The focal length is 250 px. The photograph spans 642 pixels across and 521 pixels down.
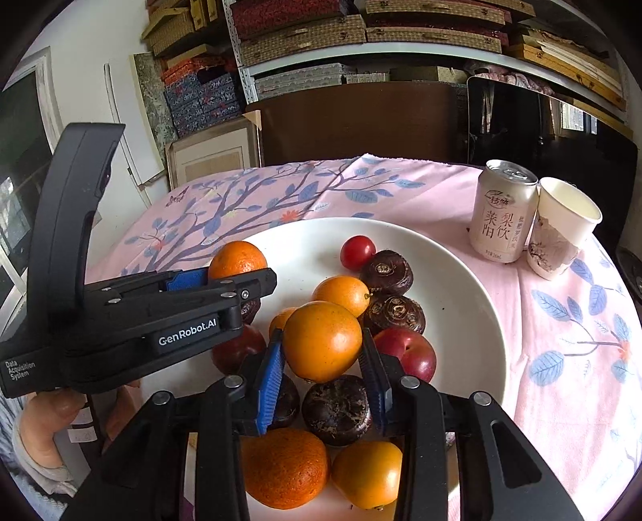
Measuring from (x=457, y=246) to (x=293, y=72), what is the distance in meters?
1.049

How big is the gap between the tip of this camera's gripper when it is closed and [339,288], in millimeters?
45

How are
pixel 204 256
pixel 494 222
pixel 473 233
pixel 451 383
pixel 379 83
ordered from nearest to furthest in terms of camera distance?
pixel 451 383, pixel 494 222, pixel 473 233, pixel 204 256, pixel 379 83

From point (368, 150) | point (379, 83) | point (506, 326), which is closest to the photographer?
point (506, 326)

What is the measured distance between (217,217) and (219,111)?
3.541ft

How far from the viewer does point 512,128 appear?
1.866ft

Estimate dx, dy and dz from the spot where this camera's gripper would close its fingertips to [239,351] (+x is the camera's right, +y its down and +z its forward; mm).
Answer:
(-53, 12, 13)

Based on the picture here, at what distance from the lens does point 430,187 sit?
1.043 ft

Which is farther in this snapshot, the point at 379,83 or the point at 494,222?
the point at 379,83

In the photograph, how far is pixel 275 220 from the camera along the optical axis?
1.049 feet

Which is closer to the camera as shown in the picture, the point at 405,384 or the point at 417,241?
the point at 405,384

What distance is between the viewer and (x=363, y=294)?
0.164m

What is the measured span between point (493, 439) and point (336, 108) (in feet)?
3.468

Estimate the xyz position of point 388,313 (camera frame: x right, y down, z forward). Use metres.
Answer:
(0.043, 0.026, 0.156)

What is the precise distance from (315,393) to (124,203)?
145.0cm

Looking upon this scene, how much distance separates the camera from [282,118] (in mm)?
916

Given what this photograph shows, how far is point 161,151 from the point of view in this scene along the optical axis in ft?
3.660

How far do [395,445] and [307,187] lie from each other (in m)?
0.346

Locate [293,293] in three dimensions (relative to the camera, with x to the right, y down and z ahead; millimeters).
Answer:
(-26, 17, 215)

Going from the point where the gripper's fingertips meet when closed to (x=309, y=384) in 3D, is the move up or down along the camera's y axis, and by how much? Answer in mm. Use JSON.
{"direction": "down", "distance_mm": 37}

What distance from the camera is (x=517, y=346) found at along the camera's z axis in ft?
0.461

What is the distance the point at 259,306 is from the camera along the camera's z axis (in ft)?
0.645

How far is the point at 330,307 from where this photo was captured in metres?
0.111

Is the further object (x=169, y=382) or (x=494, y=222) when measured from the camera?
(x=494, y=222)

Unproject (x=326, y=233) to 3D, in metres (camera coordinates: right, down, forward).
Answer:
(0.004, -0.039, 0.237)

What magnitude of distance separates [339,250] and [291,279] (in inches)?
2.05

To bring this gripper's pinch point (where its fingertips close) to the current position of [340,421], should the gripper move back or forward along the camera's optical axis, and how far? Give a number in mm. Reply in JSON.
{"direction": "back", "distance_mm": 18}
